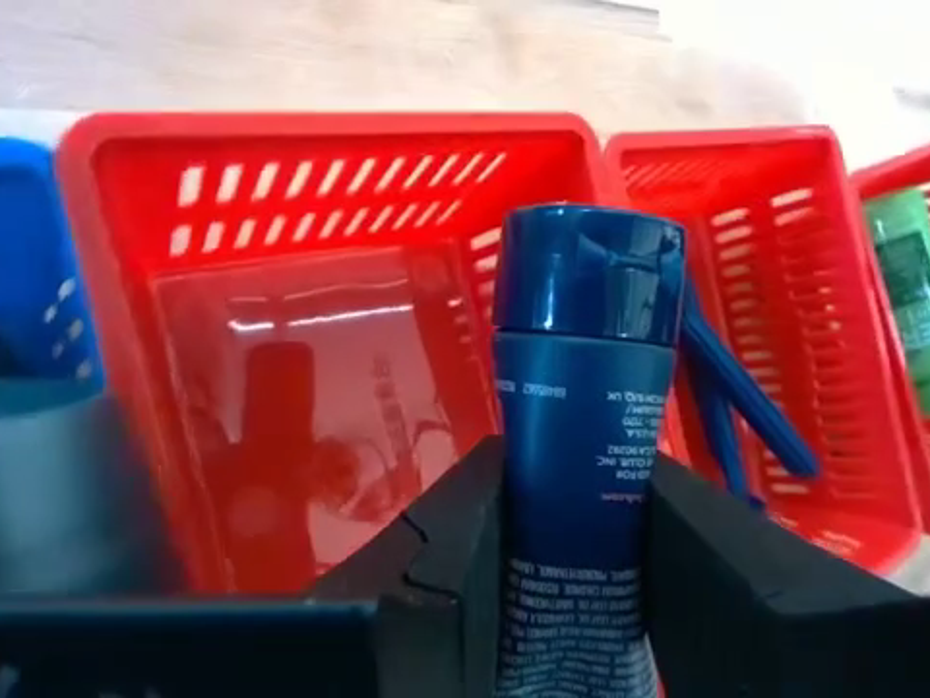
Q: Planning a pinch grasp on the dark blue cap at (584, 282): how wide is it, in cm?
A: 1.7cm.
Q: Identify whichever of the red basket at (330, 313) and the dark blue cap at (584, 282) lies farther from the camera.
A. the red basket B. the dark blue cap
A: A.
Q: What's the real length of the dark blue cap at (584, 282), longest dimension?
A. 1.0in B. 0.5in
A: A.
